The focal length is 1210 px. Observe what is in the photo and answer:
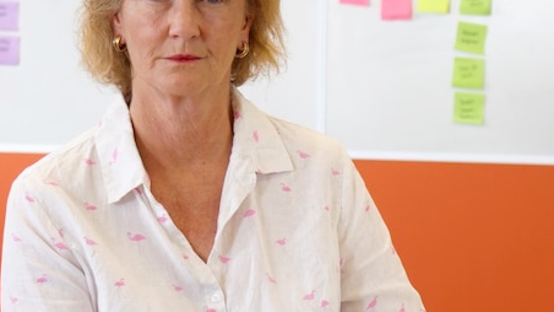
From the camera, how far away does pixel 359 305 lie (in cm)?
181

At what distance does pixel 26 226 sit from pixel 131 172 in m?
0.17

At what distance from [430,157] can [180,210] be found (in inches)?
67.1

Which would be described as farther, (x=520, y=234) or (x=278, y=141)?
(x=520, y=234)

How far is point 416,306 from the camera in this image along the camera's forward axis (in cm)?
182

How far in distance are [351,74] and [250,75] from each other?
1422mm

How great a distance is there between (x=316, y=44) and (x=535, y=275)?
0.90 m

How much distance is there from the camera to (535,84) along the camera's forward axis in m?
3.33

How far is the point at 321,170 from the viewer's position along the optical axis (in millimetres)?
1865

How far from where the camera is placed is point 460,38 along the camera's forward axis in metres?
3.36

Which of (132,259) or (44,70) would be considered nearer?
(132,259)

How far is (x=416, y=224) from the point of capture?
3415 mm

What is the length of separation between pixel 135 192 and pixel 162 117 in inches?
6.1

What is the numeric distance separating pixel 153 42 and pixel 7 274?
15.8 inches

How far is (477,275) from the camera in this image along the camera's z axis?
3.38 meters

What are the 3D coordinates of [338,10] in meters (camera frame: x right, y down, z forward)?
(0.18, -0.41, 3.44)

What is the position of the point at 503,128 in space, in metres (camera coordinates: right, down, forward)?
(0.63, -0.08, 3.35)

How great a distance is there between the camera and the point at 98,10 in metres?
1.91

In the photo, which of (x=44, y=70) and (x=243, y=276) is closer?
(x=243, y=276)

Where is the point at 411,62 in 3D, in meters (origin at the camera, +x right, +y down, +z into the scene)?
(0.38, -0.26, 3.40)

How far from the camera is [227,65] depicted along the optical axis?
6.15 ft
